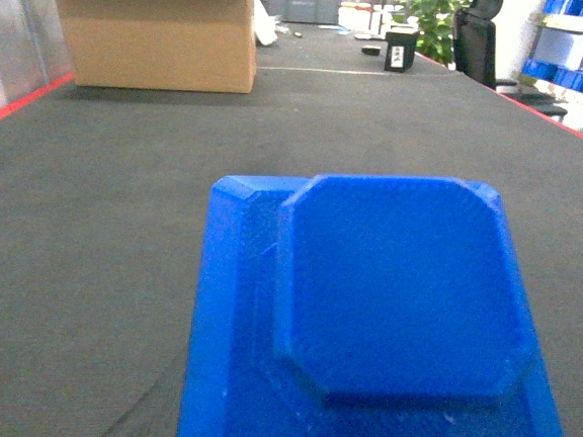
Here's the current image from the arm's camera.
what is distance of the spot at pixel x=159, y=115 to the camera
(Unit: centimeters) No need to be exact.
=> About 92 centimeters.
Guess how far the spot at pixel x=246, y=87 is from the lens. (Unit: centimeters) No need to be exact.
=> About 110 centimeters.
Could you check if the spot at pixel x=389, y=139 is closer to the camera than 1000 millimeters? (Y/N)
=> Y.
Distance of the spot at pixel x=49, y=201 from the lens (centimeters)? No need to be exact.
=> About 57 centimeters.
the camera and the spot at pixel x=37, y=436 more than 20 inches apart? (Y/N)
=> N.
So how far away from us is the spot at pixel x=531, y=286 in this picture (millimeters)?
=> About 454 millimeters.
